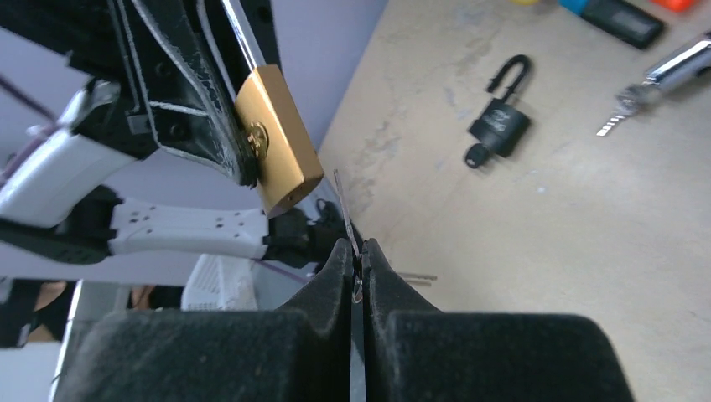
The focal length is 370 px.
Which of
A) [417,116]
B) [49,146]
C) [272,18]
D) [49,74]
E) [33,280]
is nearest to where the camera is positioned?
[272,18]

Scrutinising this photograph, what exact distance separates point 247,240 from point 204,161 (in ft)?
1.193

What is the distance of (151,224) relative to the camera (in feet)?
1.531

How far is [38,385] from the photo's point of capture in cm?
213.3

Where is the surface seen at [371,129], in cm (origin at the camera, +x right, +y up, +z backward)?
(1.5, 13.6, -64.1)

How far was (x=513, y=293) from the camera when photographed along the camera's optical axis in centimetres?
36.8

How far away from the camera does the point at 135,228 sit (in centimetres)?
45.6

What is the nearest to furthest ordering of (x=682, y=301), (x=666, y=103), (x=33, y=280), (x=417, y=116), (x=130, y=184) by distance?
(x=682, y=301) < (x=666, y=103) < (x=417, y=116) < (x=130, y=184) < (x=33, y=280)

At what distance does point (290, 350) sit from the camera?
1.30 inches

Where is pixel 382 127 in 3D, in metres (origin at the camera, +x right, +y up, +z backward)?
(0.034, 0.133, -0.612)

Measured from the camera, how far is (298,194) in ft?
0.442

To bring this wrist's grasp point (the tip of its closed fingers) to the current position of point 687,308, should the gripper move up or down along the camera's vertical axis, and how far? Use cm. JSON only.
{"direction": "down", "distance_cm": 5.7}

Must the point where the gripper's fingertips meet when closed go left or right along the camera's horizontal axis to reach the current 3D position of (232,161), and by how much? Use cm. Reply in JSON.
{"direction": "left", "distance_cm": 4.9}

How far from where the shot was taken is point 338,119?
75.0cm

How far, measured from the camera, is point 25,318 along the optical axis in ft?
3.323

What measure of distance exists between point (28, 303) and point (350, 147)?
106.3cm

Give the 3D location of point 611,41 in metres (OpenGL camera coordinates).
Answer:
(0.229, 0.152, -0.330)

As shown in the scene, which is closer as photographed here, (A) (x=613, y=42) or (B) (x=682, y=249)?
(B) (x=682, y=249)

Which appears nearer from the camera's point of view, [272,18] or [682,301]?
[272,18]

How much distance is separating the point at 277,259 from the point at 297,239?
45 mm

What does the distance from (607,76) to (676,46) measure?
1.95 inches

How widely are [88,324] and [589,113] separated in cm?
135.6

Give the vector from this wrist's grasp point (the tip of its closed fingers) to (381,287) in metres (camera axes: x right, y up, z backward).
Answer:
(0.007, -0.005, 0.058)

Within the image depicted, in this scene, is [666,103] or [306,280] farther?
[306,280]

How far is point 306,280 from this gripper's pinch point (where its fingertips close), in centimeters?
59.8

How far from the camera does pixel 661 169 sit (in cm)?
28.3

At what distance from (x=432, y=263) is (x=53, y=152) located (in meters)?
0.407
